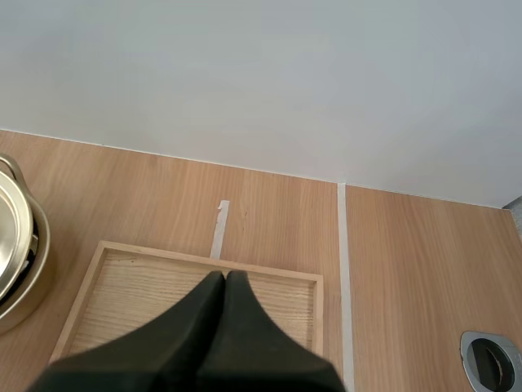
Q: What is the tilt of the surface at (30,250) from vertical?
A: About 86°
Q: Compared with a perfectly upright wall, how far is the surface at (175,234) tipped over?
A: About 90°
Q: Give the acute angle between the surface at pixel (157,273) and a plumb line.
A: About 89°
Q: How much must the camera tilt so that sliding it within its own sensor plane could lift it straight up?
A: About 58°
